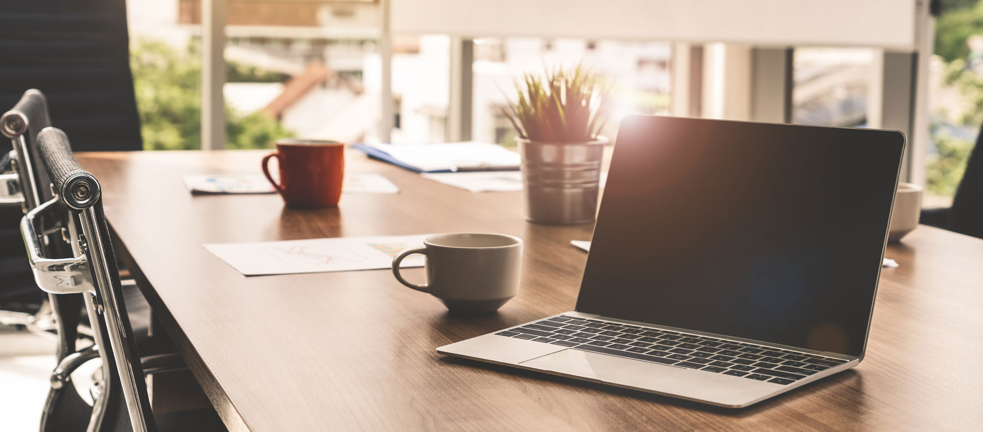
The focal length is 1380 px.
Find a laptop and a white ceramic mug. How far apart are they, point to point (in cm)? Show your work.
Laptop: at (720, 261), depth ~ 126.1 cm
White ceramic mug: at (469, 270), depth ~ 128.5 cm
Difference across the image ~ 23.1 cm
Depth difference = 128.5 - 126.1 = 2.4 cm
Straight-line distance = sqrt(difference across the image**2 + depth difference**2) = sqrt(23.1**2 + 2.4**2) = 23.2 cm
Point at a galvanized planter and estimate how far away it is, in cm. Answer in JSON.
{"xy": [561, 179], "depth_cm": 183.7}
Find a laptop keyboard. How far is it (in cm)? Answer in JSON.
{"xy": [675, 347], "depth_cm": 117.9}
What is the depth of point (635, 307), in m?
1.275
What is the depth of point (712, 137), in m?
1.299
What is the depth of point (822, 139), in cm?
123.0
